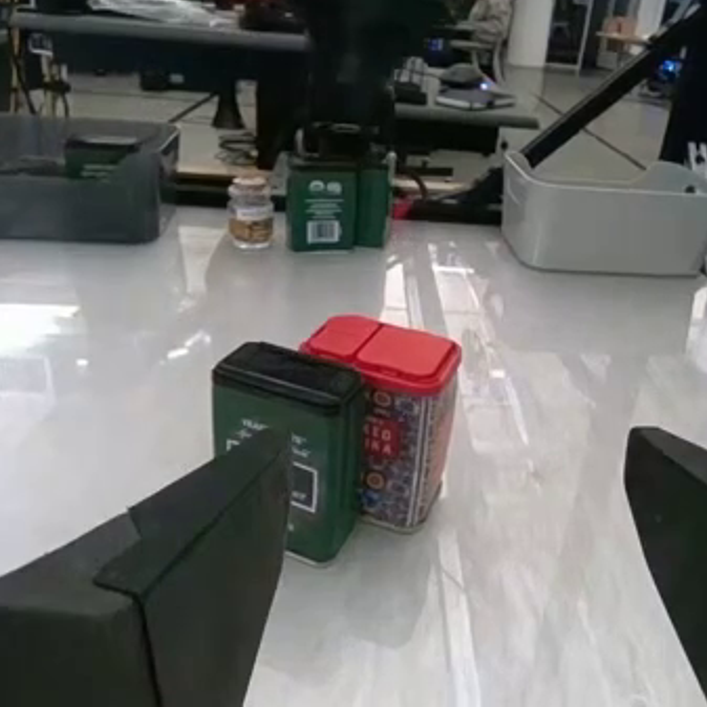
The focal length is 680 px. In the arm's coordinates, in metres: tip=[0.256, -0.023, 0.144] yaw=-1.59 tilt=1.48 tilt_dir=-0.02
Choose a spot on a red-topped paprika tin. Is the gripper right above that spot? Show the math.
Red-topped paprika tin: pixel (405, 359)
Going straight down, the gripper lands: below the image
Offset right in the image ≈ -0.002 m
Offset up in the image ≈ 0.166 m
Image right, in the arm's axes = (cos(yaw), sin(yaw)) = (cos(-1.59), sin(-1.59)) = (-0.019, -1.000)
Image up, in the arm's axes = (-sin(yaw), cos(yaw)) = (1.000, -0.019)
Move = offset right * image right + offset up * image up = -0.002 * (-0.019, -1.000) + 0.166 * (1.000, -0.019) = (0.166, -0.001) m
Goal = tip + move = (0.256, -0.023) + (0.166, -0.001) = (0.422, -0.024) m
Length of the move = sqrt(0.166^2 + (-0.001)^2) = 0.166 m
Lined up (within 0.02 m)? 0.166 >= 0.02, so no
